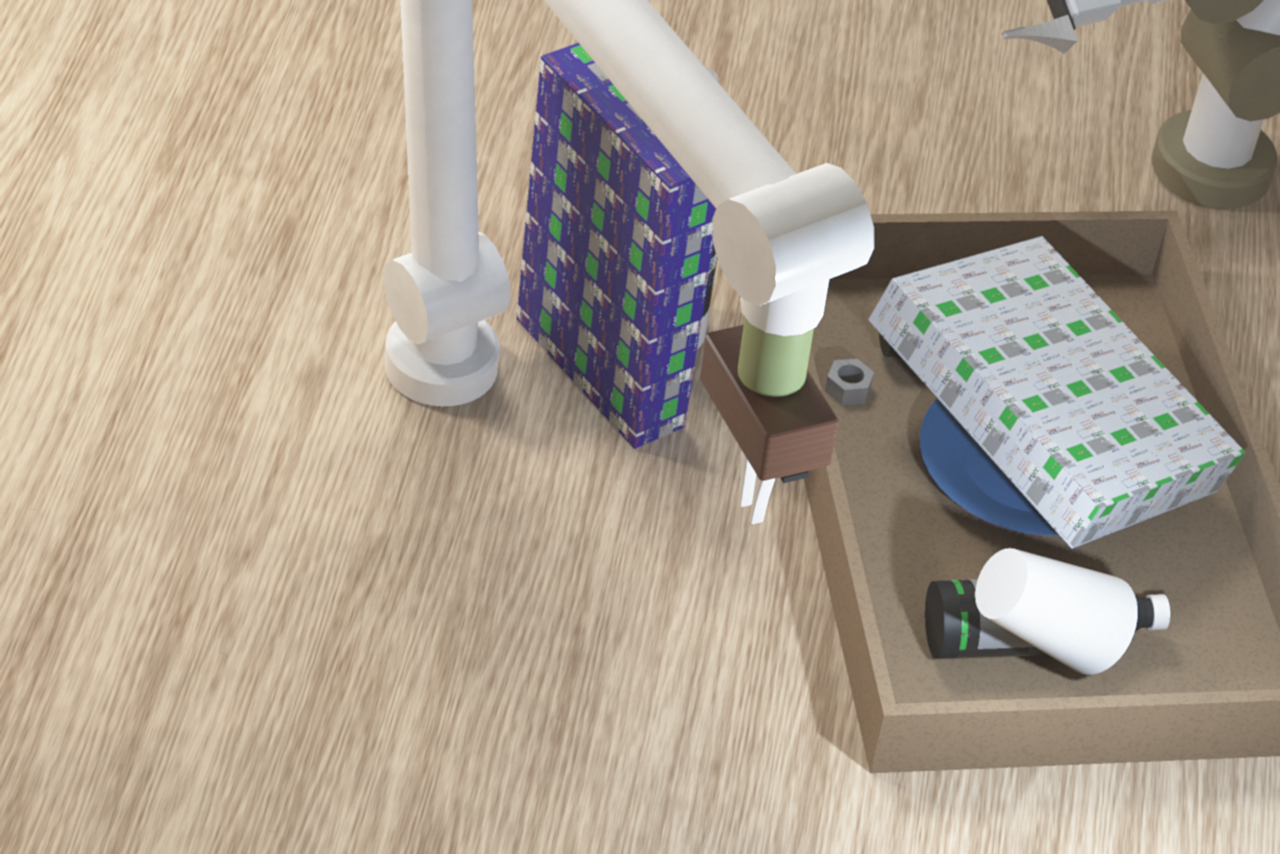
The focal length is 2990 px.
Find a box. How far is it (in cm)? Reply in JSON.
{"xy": [1056, 389], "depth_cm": 259.3}
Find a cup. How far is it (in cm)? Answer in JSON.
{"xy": [1059, 608], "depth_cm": 240.0}
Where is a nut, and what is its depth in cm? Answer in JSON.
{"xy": [852, 374], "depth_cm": 275.6}
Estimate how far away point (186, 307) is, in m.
2.749
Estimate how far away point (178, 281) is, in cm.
277.2
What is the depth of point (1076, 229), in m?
2.852
